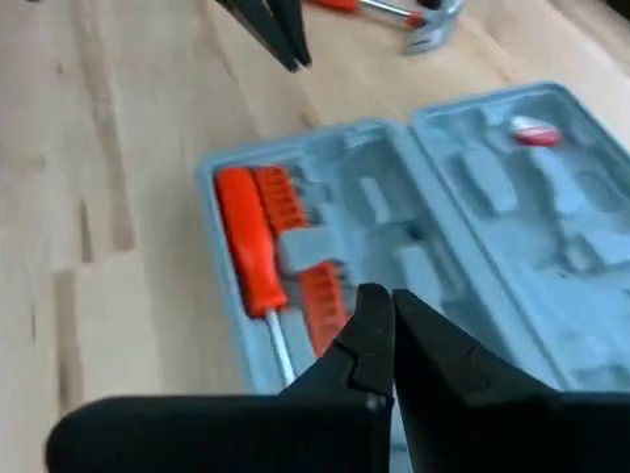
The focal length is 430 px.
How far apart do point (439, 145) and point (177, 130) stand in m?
0.17

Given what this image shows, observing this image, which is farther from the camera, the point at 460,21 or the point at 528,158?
the point at 460,21

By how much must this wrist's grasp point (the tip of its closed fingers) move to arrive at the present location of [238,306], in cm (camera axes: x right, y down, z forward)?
(-5.7, 1.5, 10.2)

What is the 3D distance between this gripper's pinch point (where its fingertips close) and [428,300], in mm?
115

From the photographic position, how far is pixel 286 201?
24.9 centimetres

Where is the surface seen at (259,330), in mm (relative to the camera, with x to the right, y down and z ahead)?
(-26, 45, 208)

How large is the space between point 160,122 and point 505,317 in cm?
24.8

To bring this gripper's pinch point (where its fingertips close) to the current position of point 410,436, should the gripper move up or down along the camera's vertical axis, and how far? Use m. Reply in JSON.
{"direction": "down", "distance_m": 0.021}

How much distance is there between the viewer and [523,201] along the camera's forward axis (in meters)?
0.26

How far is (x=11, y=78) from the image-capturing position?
12.74 inches

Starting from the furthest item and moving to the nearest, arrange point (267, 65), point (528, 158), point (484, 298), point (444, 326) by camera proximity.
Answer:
1. point (267, 65)
2. point (528, 158)
3. point (484, 298)
4. point (444, 326)

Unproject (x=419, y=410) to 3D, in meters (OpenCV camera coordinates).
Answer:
(0.019, 0.032, 0.076)

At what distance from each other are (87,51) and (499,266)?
336 millimetres

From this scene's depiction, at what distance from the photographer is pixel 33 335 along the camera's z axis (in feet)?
0.72

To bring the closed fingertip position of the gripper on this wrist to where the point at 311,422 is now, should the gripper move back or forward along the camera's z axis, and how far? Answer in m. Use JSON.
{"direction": "back", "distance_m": 0.073}

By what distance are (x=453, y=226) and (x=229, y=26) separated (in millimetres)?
259

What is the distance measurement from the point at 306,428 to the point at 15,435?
21.6 cm

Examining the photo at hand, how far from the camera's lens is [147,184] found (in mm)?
269

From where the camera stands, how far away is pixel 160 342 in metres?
0.21

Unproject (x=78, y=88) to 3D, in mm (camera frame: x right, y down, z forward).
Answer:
(-167, -105, 317)

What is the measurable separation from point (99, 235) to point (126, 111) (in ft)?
0.34

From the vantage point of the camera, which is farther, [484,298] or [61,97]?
[61,97]

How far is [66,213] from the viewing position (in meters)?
0.26

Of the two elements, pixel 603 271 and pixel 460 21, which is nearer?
pixel 603 271

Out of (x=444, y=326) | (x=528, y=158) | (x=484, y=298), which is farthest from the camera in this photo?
(x=528, y=158)

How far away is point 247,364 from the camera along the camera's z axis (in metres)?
0.20

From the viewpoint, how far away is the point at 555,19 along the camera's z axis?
1.222 feet
